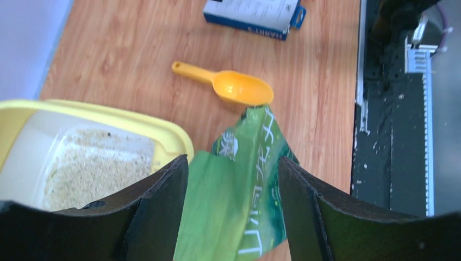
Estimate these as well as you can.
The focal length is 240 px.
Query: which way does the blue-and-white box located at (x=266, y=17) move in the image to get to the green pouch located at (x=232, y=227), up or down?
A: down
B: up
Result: A
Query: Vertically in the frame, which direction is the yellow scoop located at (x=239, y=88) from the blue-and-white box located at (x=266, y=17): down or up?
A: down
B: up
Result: A
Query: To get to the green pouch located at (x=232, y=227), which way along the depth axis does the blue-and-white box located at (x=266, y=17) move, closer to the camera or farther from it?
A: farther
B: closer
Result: B
